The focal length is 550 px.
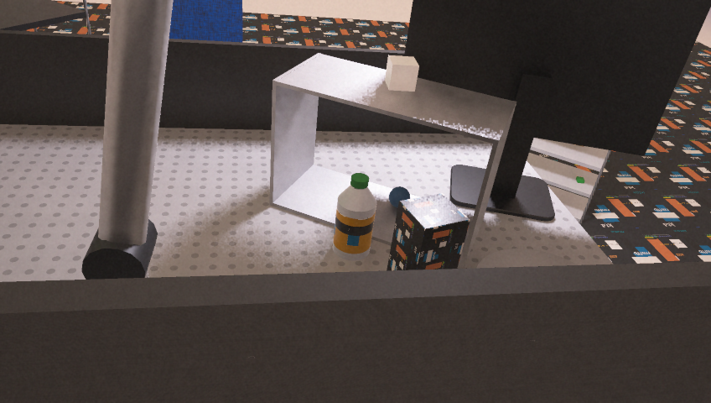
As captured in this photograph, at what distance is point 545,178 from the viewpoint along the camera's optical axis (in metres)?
2.650

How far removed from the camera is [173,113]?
1284 millimetres

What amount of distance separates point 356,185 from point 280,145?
20.6 cm

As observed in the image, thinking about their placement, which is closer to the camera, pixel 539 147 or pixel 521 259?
pixel 521 259

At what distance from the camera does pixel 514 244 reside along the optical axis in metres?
1.055

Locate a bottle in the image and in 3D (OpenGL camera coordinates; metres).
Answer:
[355,219], at (-0.001, -0.030, -0.916)

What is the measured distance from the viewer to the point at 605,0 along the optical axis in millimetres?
971

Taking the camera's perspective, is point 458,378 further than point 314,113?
No

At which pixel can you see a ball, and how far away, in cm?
(398, 196), 107.9 cm

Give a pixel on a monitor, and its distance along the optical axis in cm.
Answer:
(556,76), 105.5 cm

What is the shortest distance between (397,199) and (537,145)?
1742 millimetres

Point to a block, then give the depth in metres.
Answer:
(402, 73), 0.944 metres

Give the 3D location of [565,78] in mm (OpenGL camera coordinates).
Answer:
(402, 235, -1054)

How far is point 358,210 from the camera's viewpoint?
2.976 feet

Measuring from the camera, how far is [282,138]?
1029 mm

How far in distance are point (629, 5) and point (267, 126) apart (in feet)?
2.648

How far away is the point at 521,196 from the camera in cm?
118.9

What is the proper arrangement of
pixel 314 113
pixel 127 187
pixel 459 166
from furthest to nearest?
pixel 459 166 → pixel 314 113 → pixel 127 187

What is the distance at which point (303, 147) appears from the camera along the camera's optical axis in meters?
1.136

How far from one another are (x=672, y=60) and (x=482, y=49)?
1.121 ft

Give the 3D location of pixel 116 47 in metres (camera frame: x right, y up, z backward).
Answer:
(-0.239, 0.154, -0.550)
